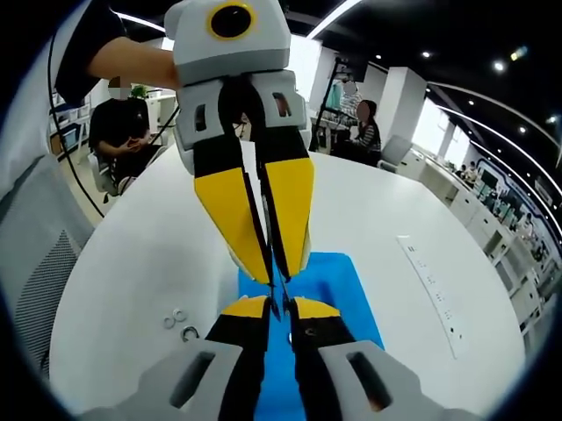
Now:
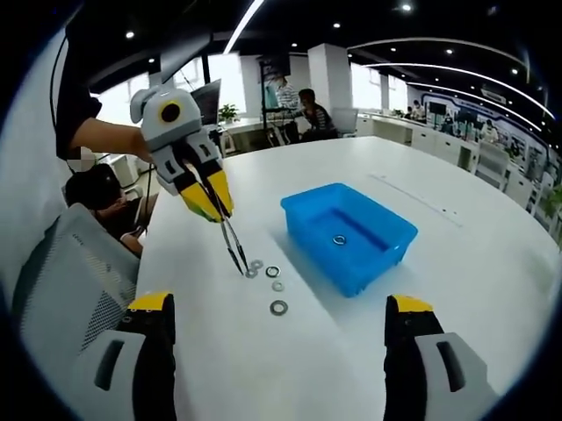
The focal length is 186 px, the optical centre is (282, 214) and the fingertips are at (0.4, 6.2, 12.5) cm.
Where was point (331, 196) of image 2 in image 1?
[330, 266]
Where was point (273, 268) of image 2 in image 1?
[193, 332]
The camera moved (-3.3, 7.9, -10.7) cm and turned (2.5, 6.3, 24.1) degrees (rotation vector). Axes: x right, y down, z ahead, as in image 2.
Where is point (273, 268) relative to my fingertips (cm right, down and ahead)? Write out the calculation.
Same point in image 1: (193, 332)
Lens distortion: too large to triangulate
Depth ≈ 23.1 cm
Right of the camera ≈ -1.1 cm
Down from the camera ≈ 7.0 cm
From the fingertips = (right, down, depth) - fingertips = (-1.1, 7.0, 23.1) - (0.4, 6.2, 12.5) = (-1.5, 0.8, 10.6) cm
If I closed now, would that point be between the fingertips? no
